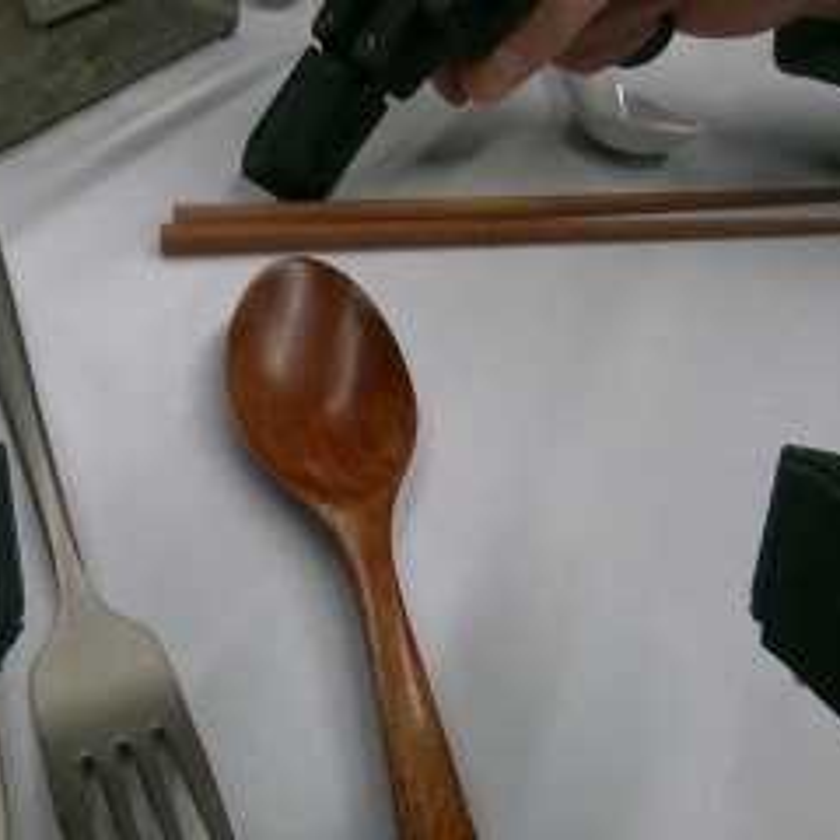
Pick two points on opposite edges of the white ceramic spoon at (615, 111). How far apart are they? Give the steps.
Actual span: about 4.8 cm
Edge pixels: (568, 79), (672, 150)
Apparent span = sqrt((672 - 568)^2 + (150 - 79)^2) = 126 px
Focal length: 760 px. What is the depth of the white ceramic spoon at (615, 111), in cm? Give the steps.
Distance = focal length * actual span / apparent span = 760 * 4.8 / 126 = 29.0 cm
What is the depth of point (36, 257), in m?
0.200
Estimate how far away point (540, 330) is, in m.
0.207
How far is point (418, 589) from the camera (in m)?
0.149
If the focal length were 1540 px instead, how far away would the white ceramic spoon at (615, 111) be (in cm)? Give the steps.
Distance = focal length * actual span / apparent span = 1540 * 4.8 / 126 = 58.7 cm
